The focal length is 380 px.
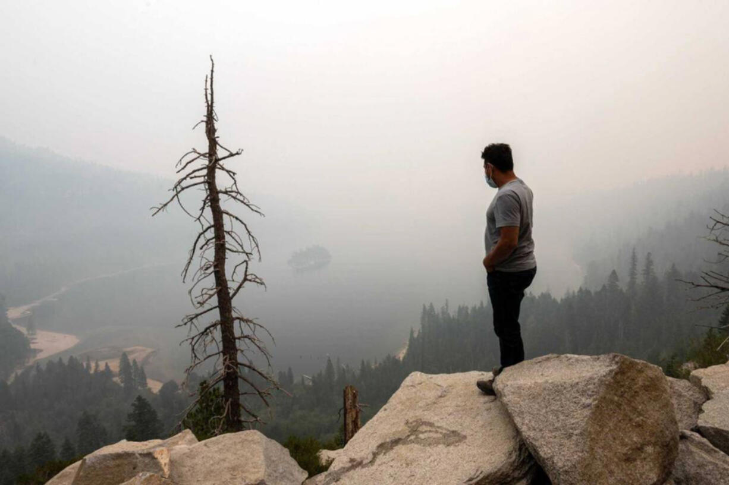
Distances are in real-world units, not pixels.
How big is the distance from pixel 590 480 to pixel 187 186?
1052 centimetres

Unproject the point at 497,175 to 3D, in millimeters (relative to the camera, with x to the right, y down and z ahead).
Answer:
(2095, -1050, 5996)

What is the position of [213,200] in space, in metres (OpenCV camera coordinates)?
(-4.57, -1.27, 11.53)

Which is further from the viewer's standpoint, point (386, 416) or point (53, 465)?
point (53, 465)

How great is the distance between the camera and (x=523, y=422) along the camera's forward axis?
5160mm

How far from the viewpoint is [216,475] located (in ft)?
21.7

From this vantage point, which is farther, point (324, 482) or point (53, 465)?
point (53, 465)

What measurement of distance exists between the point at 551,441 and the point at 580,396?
68 cm

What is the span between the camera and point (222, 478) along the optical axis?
21.4ft

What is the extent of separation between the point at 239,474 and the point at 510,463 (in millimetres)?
4519

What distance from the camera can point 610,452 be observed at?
453 cm

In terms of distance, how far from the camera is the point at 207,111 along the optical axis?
11.9 meters

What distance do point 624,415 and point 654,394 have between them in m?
0.65

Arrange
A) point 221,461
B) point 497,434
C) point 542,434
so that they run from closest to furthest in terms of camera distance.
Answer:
point 542,434, point 497,434, point 221,461

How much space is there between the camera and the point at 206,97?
1193 cm

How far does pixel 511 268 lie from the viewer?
19.2 feet

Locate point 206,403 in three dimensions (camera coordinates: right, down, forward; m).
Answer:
(-5.60, 5.71, 13.51)

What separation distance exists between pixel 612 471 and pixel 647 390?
1.28 metres

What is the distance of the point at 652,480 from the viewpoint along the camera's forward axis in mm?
4508

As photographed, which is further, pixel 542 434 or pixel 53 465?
pixel 53 465

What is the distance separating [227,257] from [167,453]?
20.5ft

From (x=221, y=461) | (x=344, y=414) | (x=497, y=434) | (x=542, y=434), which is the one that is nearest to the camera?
(x=542, y=434)

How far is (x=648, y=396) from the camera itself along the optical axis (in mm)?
5043
